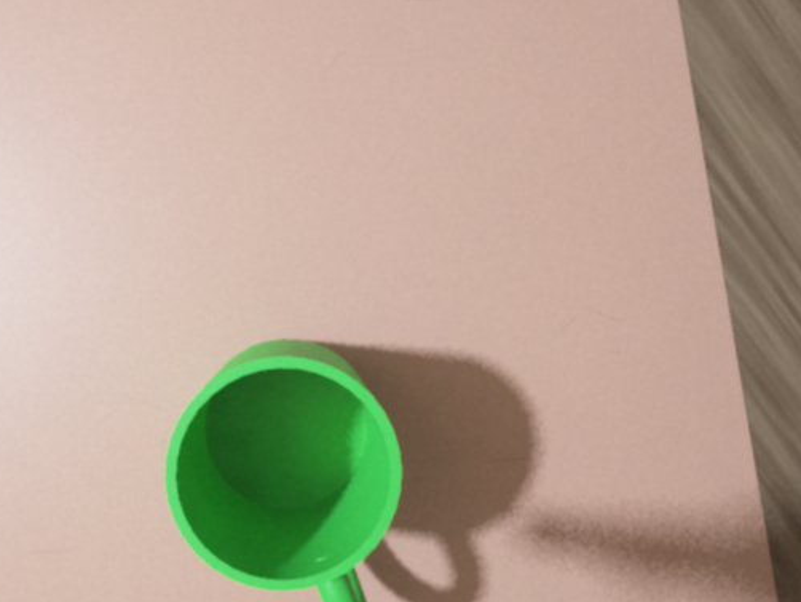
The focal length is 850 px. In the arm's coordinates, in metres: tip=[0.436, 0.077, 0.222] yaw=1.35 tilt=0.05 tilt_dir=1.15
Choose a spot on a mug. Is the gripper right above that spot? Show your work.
Mug: at (288, 478)
Going straight down, the gripper lands at: (311, 475)
Error right in the picture ≈ -0.009 m
Error up in the picture ≈ -0.001 m
Picture right, in the arm's axes = (cos(yaw), sin(yaw)) = (cos(1.35), sin(1.35)) = (0.219, 0.976)
Picture up, in the arm's axes = (-sin(yaw), cos(yaw)) = (-0.976, 0.219)
Move = error right × picture right + error up × picture up = -0.009 × (0.219, 0.976) + (-0.001) × (-0.976, 0.219) = (-0.001, -0.009) m
Target = tip + move = (0.436, 0.077) + (-0.001, -0.009) = (0.435, 0.068) m
Length of the move = √((-0.001)² + (-0.009)²) = 0.009 m
Lined up (within 0.02 m)? 0.009 < 0.02, so yes
